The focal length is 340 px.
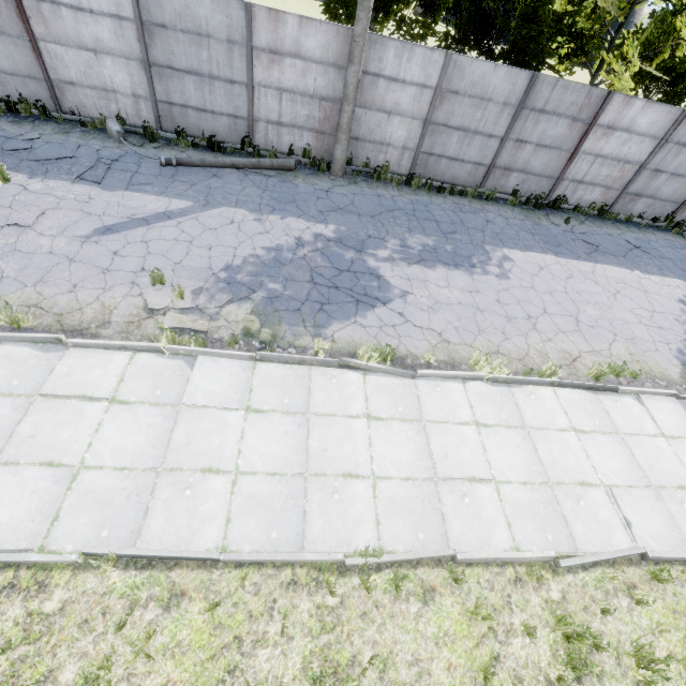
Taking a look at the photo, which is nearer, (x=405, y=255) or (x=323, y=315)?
(x=323, y=315)

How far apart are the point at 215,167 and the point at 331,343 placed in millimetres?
7594

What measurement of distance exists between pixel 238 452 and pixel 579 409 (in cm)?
649

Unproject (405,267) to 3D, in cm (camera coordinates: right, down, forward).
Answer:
(165, -198, 901)

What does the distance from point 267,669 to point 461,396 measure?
485 cm

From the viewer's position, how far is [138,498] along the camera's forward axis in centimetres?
441

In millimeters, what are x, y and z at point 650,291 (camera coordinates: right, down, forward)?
(9499, -1608, 10609)

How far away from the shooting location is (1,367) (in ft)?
17.2

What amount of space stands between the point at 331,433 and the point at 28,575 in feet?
12.6

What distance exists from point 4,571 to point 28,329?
3734 mm

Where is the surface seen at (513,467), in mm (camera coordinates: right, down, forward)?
(2841, 2075, 5699)

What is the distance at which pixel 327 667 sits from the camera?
3697 mm

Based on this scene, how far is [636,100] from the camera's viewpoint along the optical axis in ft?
37.8

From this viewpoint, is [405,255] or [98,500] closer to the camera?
[98,500]

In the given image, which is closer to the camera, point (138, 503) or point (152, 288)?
point (138, 503)

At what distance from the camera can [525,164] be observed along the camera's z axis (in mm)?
12906

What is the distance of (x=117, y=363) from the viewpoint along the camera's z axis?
5602mm

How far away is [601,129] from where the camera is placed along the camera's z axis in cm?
1211

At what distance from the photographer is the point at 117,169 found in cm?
958

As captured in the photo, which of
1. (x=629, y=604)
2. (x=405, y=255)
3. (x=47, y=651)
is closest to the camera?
(x=47, y=651)

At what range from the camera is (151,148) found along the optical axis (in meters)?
10.8

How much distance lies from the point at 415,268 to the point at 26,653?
9.09 m

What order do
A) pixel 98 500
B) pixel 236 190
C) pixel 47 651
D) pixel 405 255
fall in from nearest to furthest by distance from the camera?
pixel 47 651, pixel 98 500, pixel 405 255, pixel 236 190
